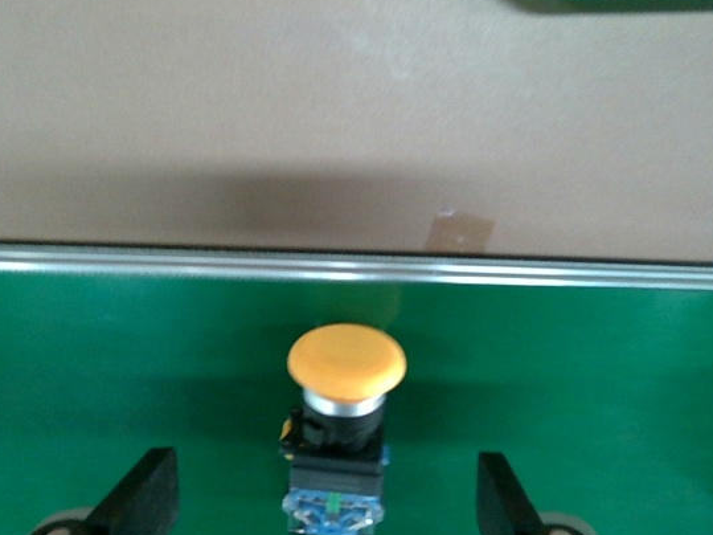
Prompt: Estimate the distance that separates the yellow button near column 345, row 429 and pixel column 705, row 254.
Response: 7.7 in

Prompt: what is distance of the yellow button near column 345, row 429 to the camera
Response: 7.4 in

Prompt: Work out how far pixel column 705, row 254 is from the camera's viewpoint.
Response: 9.7 in

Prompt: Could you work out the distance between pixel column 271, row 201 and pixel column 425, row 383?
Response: 4.5 in

